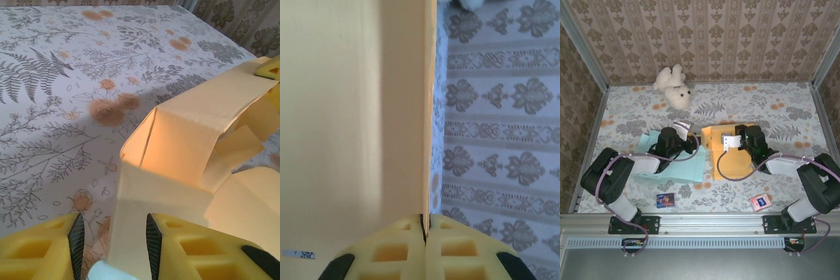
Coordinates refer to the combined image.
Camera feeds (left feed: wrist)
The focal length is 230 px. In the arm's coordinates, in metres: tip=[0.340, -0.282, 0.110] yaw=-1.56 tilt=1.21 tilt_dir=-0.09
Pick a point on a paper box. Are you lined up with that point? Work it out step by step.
Paper box: pixel (178, 140)
Going straight down, the gripper lands at: (80, 275)
Offset right in the picture ≈ 0.032 m
Offset up in the picture ≈ 0.044 m
Picture right, in the arm's axes = (cos(yaw), sin(yaw)) = (cos(-1.56), sin(-1.56)) = (0.011, -1.000)
Picture up, in the arm's axes = (-sin(yaw), cos(yaw)) = (1.000, 0.011)
Move = offset right · picture right + offset up · picture up = 0.032 · (0.011, -1.000) + 0.044 · (1.000, 0.011) = (0.044, -0.032) m
Goal = tip + move = (0.340, -0.282) + (0.044, -0.032) = (0.384, -0.314) m
Distance to move = √(0.044² + (-0.032)²) = 0.054 m
Lined up (within 0.02 m)? 0.054 ≥ 0.02, so no
